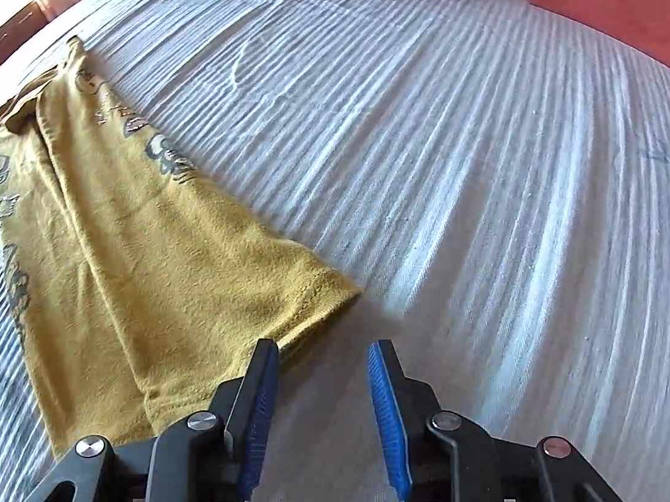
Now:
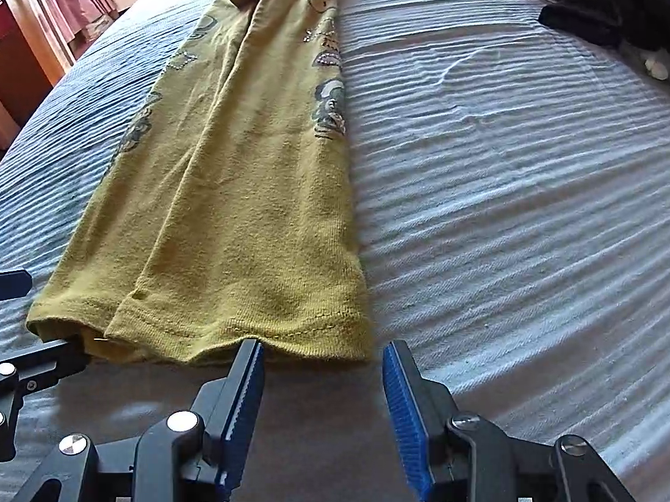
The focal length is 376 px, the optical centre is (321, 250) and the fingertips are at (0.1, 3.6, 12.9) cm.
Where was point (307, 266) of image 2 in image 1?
[260, 270]
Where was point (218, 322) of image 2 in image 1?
[236, 357]
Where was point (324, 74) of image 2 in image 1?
[142, 137]
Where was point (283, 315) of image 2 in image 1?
[275, 312]
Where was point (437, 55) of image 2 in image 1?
[216, 69]
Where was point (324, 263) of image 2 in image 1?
[271, 258]
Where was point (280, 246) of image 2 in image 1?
[225, 275]
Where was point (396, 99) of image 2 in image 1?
[212, 120]
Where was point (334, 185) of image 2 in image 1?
[227, 205]
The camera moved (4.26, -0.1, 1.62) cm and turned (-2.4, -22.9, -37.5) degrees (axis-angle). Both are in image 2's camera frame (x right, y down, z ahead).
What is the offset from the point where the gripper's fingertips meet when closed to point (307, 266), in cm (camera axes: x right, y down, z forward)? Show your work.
In image 1: (260, 270)
Lens distortion: small
Corrected for the turn = (260, 270) rotated by (2.4, 22.9, 37.5) degrees = (407, 262)
Disparity in x = 407 − 307 = 100 px
Pixels from centre = 407 − 321 = 86 px
Depth = (focal length × move right − pixels from centre × move ahead) ÷ disparity = (376 × 4.26 − 86 × 1.62) ÷ 100 = (1601.76 − 139.32) ÷ 100 = 1462.44 ÷ 100 = 14.6 cm
Right of the camera = (x − centre x) × depth ÷ focal length = (307 − 321) × 14.6 ÷ 376 = -0.5 cm
Down from the camera = (y − centre y) × depth ÷ focal length = (266 − 250) × 14.6 ÷ 376 = 0.6 cm
Offset = (right, down, depth) − fingertips = (-0.5, 0.6, 14.6) − (0.1, 3.6, 12.9) = (-0.6, -3.0, 1.7) cm
Between the fingers? no
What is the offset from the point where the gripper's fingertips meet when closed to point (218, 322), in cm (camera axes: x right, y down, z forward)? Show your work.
In image 1: (236, 357)
Lens distortion: small
Corrected for the turn = (236, 357) rotated by (2.4, 22.9, 37.5) degrees = (337, 314)
Disparity in x = 337 − 218 = 119 px
Pixels from centre = 337 − 321 = 16 px
Depth = (focal length × move right − pixels from centre × move ahead) ÷ disparity = (376 × 4.26 − 16 × 1.62) ÷ 119 = (1601.76 − 25.92) ÷ 119 = 1575.84 ÷ 119 = 13.2 cm
Right of the camera ≈ -3.8 cm
Down from the camera ≈ 2.6 cm
Offset = (right, down, depth) − fingertips = (-3.8, 2.6, 13.2) − (0.1, 3.6, 12.9) = (-3.9, -1.0, 0.3) cm
Between the fingers? maybe
